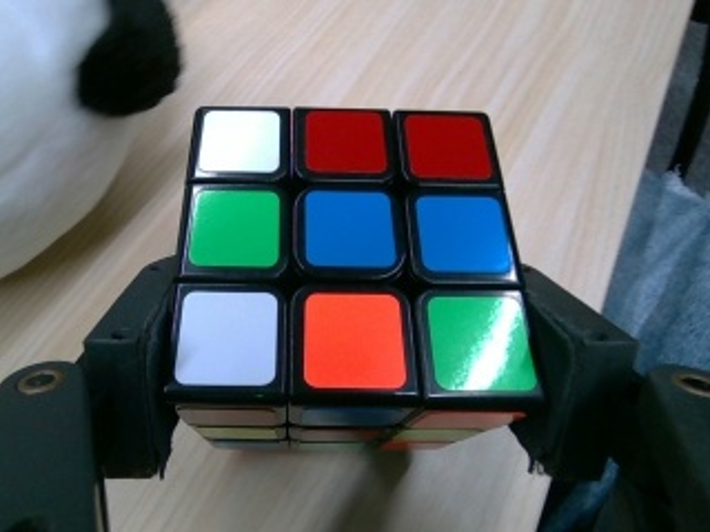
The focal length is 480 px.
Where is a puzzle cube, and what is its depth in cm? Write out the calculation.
Pixel: (351, 267)
Edges: (180, 277), (519, 282)
Size in the image = √((519 − 180)² + (282 − 277)²) = 339 px
Real size ≈ 5.2 cm
Depth = focal length × real size / size in the image = 480 × 5.2 / 339 = 7.4 cm
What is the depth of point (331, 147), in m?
0.084
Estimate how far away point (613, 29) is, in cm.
20.7
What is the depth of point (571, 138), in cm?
17.7
